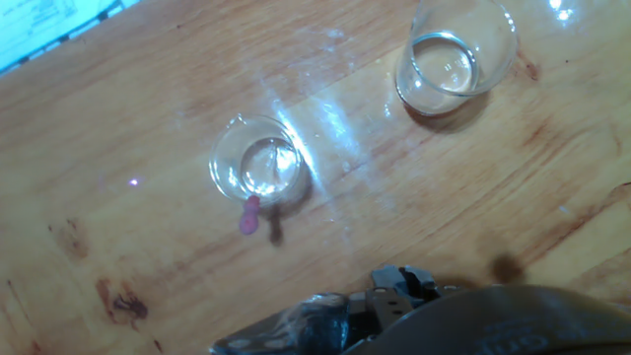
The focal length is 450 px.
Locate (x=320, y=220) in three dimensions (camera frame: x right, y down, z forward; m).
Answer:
(-0.001, 0.039, 0.431)

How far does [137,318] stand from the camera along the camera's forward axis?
0.432 m

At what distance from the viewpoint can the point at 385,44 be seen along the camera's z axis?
1.429 feet

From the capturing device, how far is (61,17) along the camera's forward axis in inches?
17.49

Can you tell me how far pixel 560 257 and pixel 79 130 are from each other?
0.479 metres

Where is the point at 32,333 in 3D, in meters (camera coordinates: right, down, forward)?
(-0.282, 0.149, 0.434)

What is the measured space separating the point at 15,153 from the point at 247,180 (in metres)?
0.232

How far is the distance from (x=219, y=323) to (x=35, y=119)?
0.270 m

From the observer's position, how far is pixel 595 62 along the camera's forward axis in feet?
1.412

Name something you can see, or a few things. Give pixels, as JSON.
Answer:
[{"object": "dropper", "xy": [250, 213]}]

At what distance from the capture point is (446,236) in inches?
16.82

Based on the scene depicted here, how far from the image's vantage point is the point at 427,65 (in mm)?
426

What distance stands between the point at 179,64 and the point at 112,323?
0.260m

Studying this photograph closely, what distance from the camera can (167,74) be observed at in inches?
17.33

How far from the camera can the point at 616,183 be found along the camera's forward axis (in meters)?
0.425
